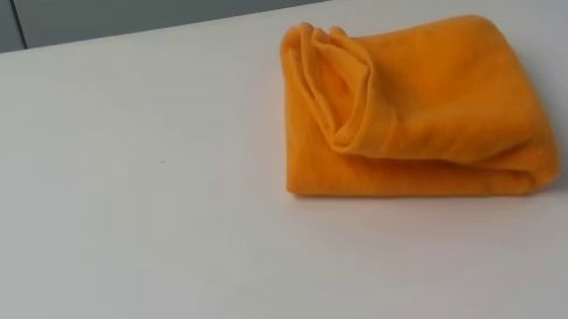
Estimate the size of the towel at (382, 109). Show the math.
Actual span ≈ 17.4 cm
Opposite edges: (286, 114), (540, 103)
Span in the image = √((540 - 286)² + (114 - 103)²) = 254 px
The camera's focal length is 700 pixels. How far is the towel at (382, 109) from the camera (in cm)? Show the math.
Depth = focal length × actual span / span in the image = 700 × 17.4 / 254 = 48.0 cm
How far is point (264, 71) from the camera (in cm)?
61.7
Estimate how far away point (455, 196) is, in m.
0.509
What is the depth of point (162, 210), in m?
0.511
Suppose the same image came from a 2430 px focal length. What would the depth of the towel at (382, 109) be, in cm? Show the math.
Depth = focal length × actual span / span in the image = 2430 × 17.4 / 254 = 166.5 cm
